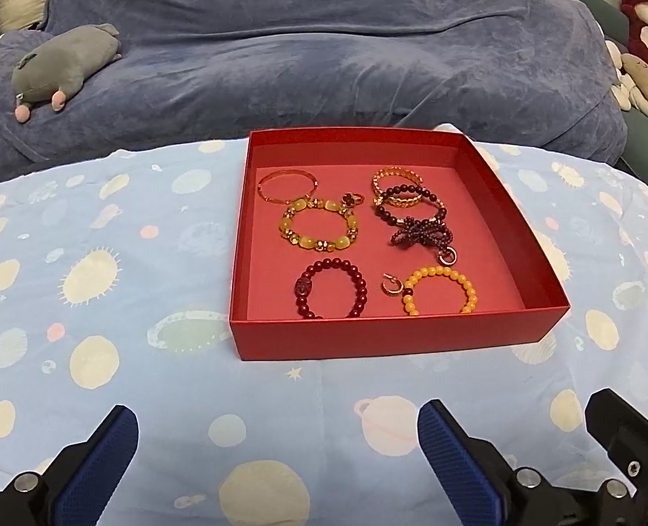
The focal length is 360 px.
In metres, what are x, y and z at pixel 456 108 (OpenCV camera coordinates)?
(0.353, -0.405, 0.838)

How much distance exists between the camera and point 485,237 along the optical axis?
329 mm

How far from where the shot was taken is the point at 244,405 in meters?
0.214

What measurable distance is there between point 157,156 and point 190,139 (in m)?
0.457

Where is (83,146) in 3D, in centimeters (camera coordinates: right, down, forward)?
(-62.1, -33.2, 76.9)

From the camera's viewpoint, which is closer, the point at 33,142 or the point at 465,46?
the point at 33,142

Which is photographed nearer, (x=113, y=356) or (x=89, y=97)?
(x=113, y=356)

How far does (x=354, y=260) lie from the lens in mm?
301

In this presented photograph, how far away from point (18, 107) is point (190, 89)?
1.782ft

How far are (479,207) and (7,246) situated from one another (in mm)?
543

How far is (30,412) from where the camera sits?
0.189 m

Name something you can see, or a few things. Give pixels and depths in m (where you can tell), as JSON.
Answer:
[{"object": "grey plush", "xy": [64, 66], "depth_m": 0.699}, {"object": "thin gold bangle", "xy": [287, 185]}, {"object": "blue-grey cover", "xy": [304, 51], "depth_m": 0.841}, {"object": "tablecloth", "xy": [99, 331], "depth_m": 0.242}, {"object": "shallow red box", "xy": [397, 340], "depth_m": 0.226}]

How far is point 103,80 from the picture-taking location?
2.594ft

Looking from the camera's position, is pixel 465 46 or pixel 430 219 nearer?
pixel 430 219

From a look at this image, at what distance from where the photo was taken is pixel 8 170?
2.445 feet

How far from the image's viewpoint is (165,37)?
3.275ft

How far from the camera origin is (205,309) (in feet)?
0.860

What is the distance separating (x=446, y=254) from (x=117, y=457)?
0.294 m
